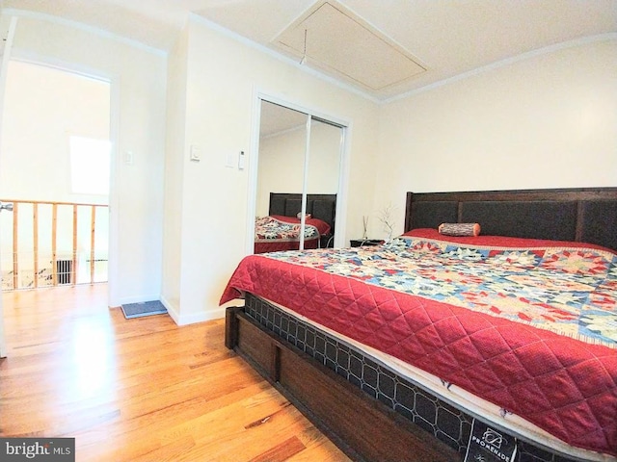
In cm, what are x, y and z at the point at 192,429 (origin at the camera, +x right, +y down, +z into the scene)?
(-51, 88, 123)

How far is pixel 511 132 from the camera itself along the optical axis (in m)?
2.55

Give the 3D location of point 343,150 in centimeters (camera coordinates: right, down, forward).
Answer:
(42, -97, 336)

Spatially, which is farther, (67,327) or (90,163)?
(90,163)

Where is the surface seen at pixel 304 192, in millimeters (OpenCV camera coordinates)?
(-48, -435, 3104)

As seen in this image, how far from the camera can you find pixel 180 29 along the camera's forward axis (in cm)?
235

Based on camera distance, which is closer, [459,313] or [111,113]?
[459,313]

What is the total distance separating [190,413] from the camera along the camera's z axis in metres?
1.33

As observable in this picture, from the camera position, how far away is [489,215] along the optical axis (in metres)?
2.60

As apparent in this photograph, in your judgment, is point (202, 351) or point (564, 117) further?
point (564, 117)

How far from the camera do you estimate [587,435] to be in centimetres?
61

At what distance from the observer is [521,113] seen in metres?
2.49

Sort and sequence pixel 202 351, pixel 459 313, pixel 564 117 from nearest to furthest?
1. pixel 459 313
2. pixel 202 351
3. pixel 564 117

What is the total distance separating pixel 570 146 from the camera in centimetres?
225

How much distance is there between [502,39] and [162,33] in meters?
2.86

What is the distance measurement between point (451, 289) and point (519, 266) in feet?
3.58

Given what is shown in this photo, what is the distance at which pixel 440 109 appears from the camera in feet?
10.1

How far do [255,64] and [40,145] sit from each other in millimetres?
4139

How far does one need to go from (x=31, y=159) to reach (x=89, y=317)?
3.64 metres

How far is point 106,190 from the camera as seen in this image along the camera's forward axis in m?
5.03

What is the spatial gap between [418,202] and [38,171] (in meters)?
5.66

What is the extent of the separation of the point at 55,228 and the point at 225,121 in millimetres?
2818

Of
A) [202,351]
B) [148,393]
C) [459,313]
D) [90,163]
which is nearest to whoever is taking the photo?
[459,313]
